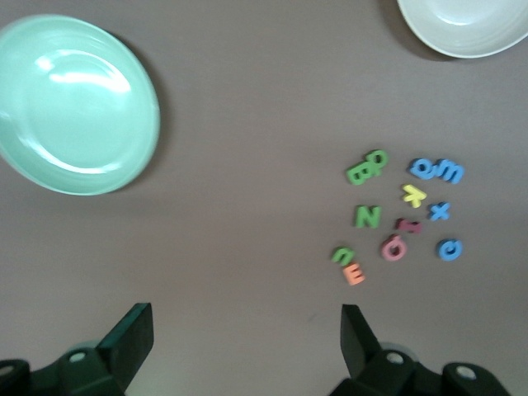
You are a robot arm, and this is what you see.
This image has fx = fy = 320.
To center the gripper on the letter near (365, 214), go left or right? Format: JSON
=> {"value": "right"}
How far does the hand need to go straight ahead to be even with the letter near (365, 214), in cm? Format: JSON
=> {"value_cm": 28.0}
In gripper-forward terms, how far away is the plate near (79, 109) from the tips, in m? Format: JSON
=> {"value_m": 0.236}
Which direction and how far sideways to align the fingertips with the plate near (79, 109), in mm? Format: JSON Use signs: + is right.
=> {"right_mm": -218}
